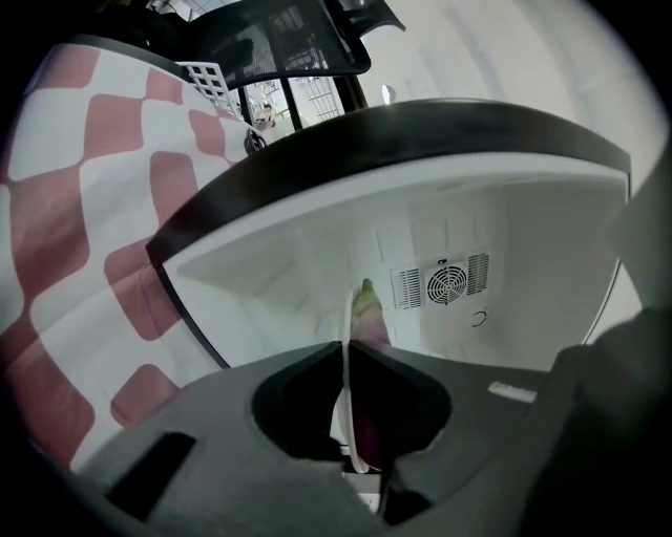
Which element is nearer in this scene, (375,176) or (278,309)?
(375,176)

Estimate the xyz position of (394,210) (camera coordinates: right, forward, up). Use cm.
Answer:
(9.1, 24.7, 9.4)

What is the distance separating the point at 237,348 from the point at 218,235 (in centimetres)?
12.0

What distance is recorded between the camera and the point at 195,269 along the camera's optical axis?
9.4 cm

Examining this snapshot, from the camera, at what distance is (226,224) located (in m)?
0.061

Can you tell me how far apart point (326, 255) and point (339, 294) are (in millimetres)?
88

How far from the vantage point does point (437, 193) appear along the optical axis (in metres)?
0.223

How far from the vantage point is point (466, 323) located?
1.029ft

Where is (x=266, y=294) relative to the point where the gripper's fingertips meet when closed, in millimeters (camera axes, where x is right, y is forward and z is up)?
(-96, 71, 20)

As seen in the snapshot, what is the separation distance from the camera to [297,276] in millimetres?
263

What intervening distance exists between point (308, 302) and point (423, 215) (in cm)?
25.3

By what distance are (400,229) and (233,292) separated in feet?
0.841

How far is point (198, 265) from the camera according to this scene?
0.092 metres

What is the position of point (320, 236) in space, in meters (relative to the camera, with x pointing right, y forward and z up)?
(-0.033, 0.282, 0.055)

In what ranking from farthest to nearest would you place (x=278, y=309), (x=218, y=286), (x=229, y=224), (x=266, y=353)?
1. (x=278, y=309)
2. (x=266, y=353)
3. (x=218, y=286)
4. (x=229, y=224)

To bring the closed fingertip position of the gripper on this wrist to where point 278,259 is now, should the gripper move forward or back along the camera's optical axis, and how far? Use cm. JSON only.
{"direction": "forward", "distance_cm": 10.8}

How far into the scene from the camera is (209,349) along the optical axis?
0.114 m

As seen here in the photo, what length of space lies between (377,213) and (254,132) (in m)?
0.329

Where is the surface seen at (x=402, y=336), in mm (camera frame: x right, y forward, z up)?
(153, 350, -168)

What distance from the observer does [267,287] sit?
184 millimetres

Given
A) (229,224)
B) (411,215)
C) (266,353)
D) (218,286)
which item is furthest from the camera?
(411,215)

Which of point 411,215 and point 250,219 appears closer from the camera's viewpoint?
point 250,219

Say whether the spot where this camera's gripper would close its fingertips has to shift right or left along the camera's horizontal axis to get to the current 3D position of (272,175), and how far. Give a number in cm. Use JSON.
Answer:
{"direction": "left", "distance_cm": 3.2}

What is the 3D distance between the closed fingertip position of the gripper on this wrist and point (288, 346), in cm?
13.2

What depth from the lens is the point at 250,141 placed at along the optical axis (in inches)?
10.08

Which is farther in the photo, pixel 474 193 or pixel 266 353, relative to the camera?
pixel 474 193

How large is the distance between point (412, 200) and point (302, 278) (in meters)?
0.230
